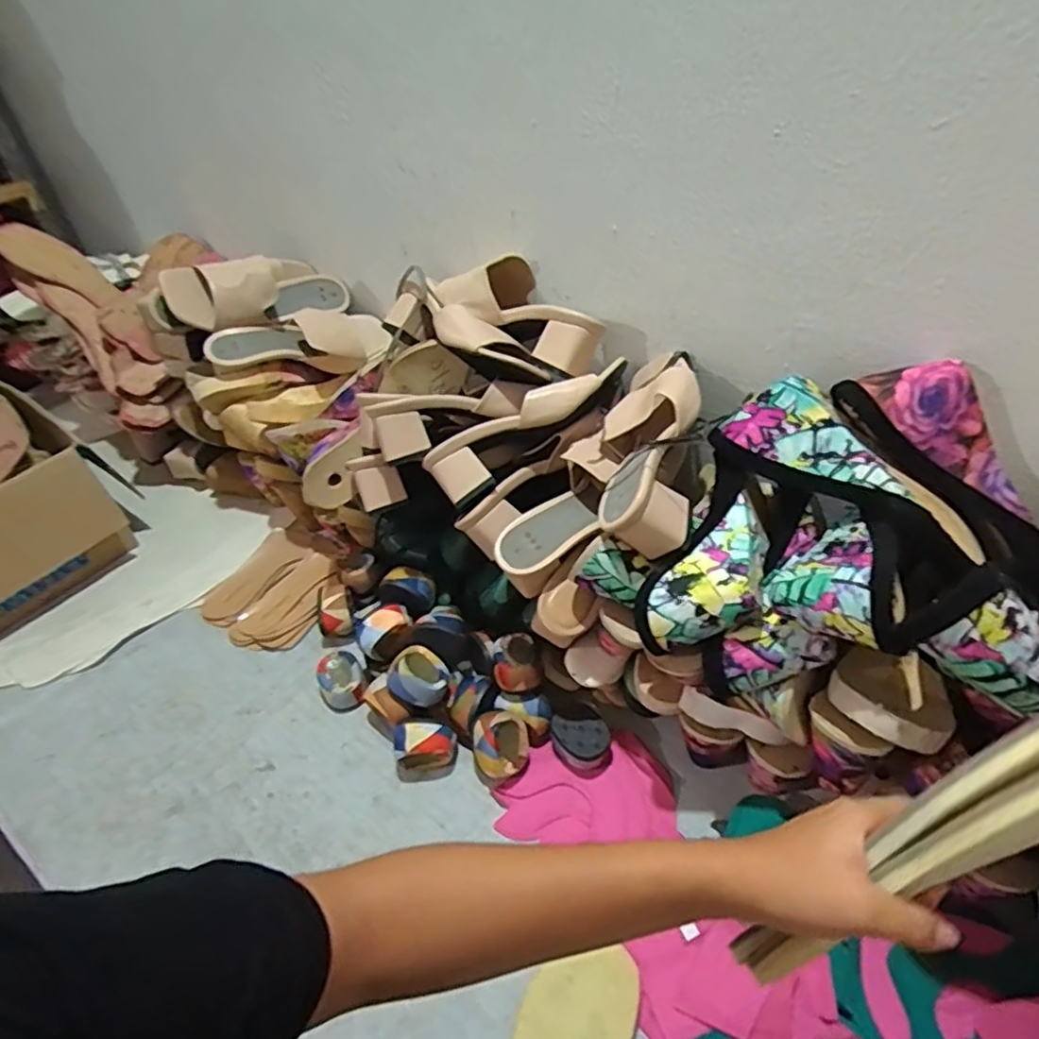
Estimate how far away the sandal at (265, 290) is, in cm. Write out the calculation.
Edges: (165, 308), (341, 281)
Real size ≈ 24.3 cm
Apparent size = √((341 − 165)² + (308 − 281)²) = 178 px
Focal length ≈ 640 px
Distance from the camera = focal length × real size / apparent size = 640 × 24.3 / 178 = 87.4 cm
